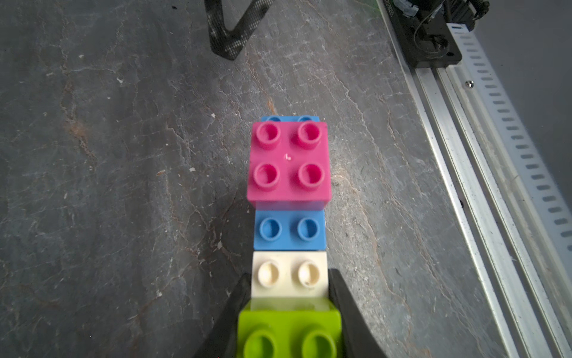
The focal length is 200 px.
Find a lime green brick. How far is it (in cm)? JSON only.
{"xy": [284, 327], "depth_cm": 6.3}
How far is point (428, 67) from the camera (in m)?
0.248
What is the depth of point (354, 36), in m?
0.249
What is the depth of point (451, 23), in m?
0.279
